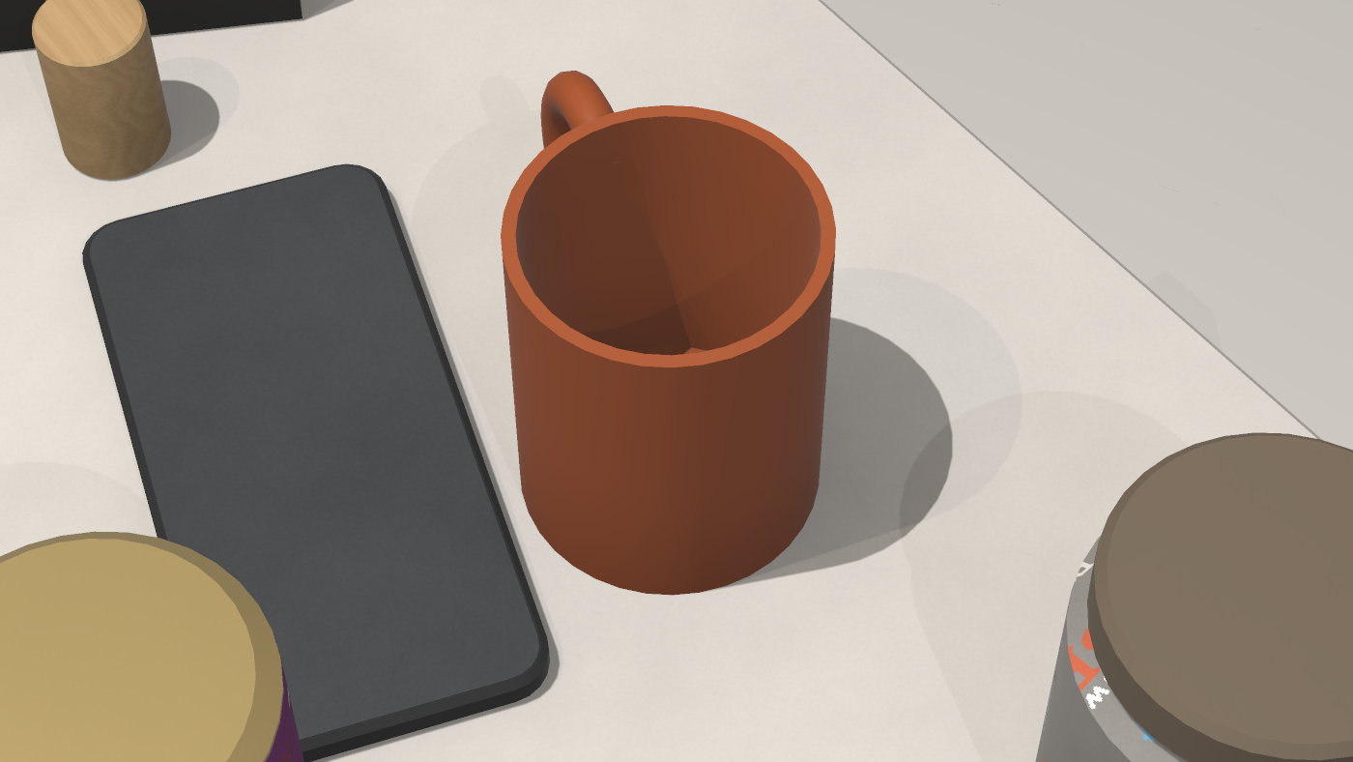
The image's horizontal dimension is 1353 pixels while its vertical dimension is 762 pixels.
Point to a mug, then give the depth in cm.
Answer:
(666, 279), 63.8 cm

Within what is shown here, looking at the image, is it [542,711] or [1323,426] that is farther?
[1323,426]

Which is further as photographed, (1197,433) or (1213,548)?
(1197,433)

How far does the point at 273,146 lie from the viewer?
699mm

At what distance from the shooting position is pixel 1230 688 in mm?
497

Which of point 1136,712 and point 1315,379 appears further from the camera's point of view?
point 1315,379

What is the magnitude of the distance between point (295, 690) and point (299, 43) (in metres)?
0.19

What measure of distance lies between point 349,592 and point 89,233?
12.6cm

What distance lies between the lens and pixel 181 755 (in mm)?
464

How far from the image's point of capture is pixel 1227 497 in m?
0.52

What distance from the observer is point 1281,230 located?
168.4 cm

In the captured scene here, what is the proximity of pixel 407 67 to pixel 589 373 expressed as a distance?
17.5 centimetres

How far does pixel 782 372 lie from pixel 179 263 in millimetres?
168

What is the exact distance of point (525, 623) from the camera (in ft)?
2.00

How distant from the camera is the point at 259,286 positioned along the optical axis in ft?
2.18

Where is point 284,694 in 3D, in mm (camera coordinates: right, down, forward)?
(-65, 52, 477)

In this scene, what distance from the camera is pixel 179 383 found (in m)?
0.65

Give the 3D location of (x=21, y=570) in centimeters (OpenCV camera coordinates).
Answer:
(-11.0, 3.2, 48.4)
